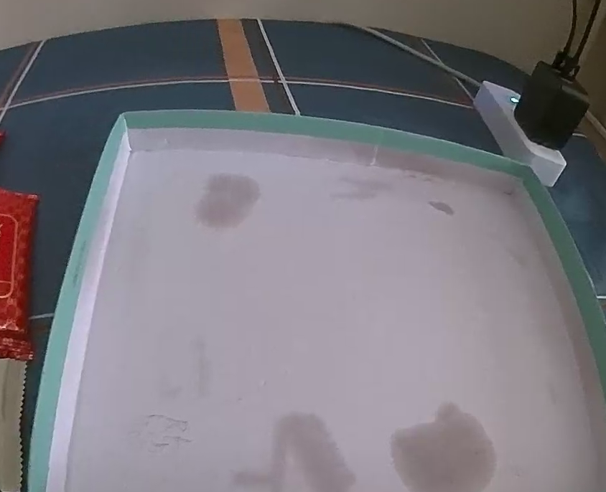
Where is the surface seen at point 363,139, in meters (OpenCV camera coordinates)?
(0.040, -0.069, 0.277)

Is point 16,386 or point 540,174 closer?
point 16,386

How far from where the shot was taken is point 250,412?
6.65 inches

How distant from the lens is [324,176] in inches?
10.73

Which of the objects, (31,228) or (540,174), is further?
(540,174)

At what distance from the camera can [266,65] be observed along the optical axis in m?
0.369

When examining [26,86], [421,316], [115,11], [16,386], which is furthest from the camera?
[115,11]

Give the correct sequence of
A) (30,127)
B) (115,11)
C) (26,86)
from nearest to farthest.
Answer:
1. (30,127)
2. (26,86)
3. (115,11)

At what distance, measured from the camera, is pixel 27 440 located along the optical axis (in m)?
0.144

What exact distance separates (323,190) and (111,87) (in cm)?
19.5

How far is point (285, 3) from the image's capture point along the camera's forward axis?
443 millimetres

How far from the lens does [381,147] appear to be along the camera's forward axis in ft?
0.920

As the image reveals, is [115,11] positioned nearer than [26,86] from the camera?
No

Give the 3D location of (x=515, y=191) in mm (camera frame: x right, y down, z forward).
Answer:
(155, -48, 298)

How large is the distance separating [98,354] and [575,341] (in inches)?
10.40

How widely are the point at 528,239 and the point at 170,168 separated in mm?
237

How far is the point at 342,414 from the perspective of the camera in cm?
17.6

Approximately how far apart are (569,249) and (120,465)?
280 millimetres

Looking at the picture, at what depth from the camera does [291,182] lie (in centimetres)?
26.4

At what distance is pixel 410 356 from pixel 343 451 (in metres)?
0.059

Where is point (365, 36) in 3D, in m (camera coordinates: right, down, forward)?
(0.081, -0.242, 0.463)

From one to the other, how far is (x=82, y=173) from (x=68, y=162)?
0.061ft

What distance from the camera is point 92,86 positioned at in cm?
32.1
